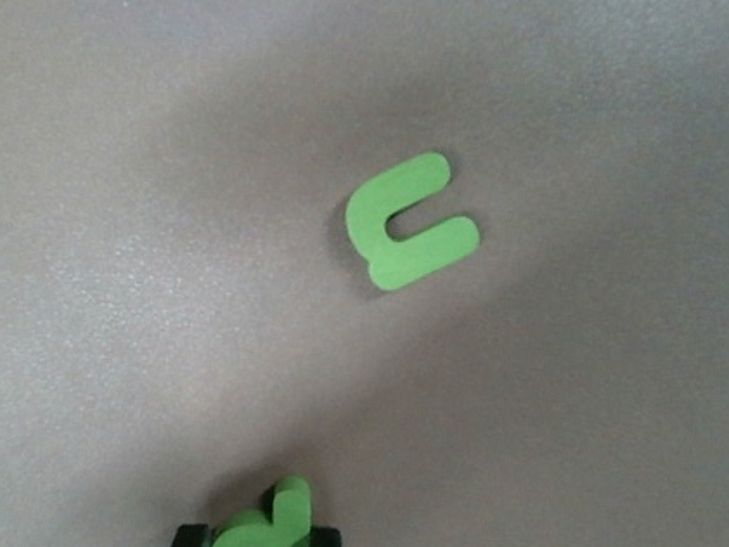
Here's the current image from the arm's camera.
**How far are pixel 338,504 and pixel 688,490 from each other in mm? Reply in plain English.**
Looks like 80 mm.

**How far are pixel 42,141 and pixel 534,172 from each other in mm? Reply in plain English.**
Looks like 106 mm.

**How far are pixel 78,222 and pixel 523,135 from each other in mm? Reply in plain English.**
Looks like 98 mm.

**Depth of pixel 523,135 from the viewer in mm? Reply in plain English.**
That's 148 mm.

